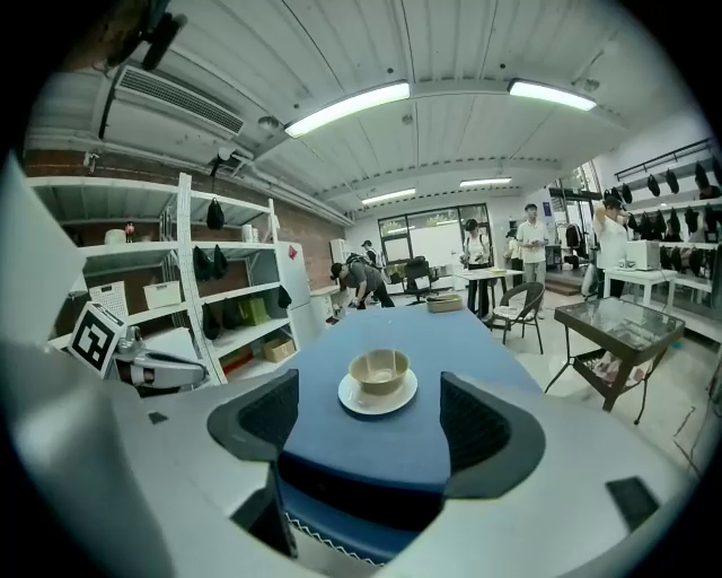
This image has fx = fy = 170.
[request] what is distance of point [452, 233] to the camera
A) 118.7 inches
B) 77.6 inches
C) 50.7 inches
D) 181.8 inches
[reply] D)
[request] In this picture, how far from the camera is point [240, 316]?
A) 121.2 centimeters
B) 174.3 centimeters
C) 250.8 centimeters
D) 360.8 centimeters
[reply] B)
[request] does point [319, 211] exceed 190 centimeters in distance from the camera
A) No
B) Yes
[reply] B)
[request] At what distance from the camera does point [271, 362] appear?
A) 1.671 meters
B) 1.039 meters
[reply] A)
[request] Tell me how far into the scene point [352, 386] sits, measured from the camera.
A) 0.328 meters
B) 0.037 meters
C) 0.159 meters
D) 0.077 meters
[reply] A)
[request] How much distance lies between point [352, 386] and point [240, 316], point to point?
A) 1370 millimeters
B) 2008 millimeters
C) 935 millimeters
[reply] B)
